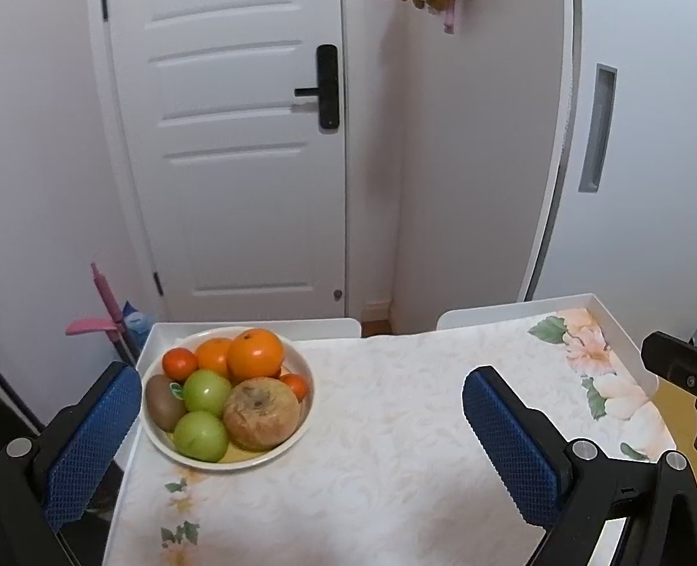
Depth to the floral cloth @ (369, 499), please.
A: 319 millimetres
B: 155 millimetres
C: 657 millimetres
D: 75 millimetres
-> A
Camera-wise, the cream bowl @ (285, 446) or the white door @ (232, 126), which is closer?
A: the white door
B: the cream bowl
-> B
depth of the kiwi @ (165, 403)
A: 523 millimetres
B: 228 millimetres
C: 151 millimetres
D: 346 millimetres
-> D
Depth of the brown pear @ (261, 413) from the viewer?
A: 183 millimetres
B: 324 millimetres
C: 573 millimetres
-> B
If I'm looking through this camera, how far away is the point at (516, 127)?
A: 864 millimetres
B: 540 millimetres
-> B
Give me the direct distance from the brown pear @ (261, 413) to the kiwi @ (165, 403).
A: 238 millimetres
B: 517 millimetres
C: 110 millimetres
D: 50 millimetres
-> C
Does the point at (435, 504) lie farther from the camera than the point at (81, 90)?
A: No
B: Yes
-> A
